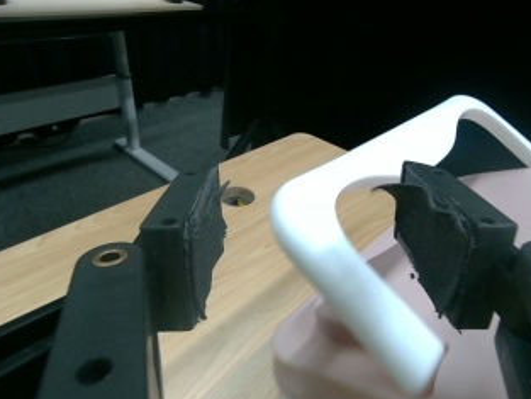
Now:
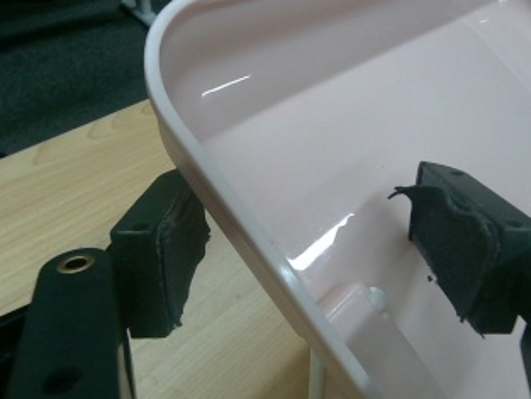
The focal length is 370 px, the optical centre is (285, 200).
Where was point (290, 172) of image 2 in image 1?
hidden
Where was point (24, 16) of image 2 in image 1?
[32, 158]
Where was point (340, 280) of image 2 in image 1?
hidden
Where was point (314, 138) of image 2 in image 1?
hidden
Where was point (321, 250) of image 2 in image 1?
hidden
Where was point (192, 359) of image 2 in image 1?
hidden
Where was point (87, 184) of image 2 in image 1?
[72, 256]
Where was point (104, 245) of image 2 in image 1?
hidden
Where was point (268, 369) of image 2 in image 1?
[180, 356]
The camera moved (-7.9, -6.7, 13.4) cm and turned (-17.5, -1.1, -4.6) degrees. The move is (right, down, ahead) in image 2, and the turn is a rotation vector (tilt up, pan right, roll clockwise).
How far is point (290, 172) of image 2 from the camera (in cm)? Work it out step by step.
Match in image 1: hidden, so can't triangulate
Estimated depth: about 12.5 cm
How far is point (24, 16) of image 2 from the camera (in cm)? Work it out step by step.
Match in image 1: (32, 158)
Lens distortion: small
Without the rotation = (32, 158) rotated by (17.5, 1.1, 4.6) degrees = (28, 14)
Parallax in x = 28 - 24 = 4 px, too small to triangulate
Estimated depth: about 147.5 cm
